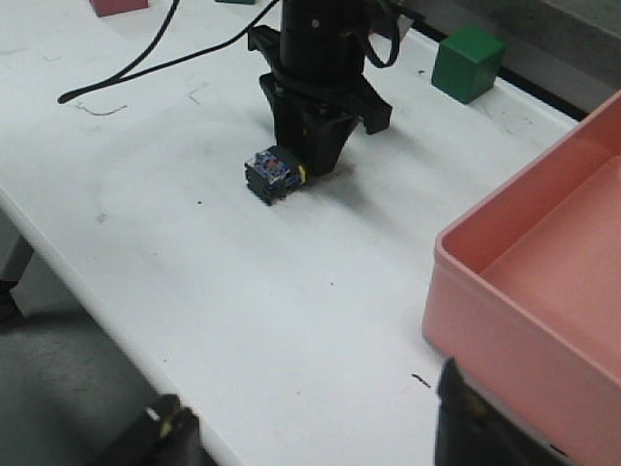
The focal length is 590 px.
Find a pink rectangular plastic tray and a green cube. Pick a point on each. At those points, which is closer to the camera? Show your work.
Pink rectangular plastic tray: pixel (557, 306), depth ≈ 45.0 cm
Green cube: pixel (469, 58), depth ≈ 56.7 cm
Compare the depths: 45.0 < 56.7
Closer: pink rectangular plastic tray
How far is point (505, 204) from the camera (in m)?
0.409
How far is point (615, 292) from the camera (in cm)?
46.1
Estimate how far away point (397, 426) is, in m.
0.393
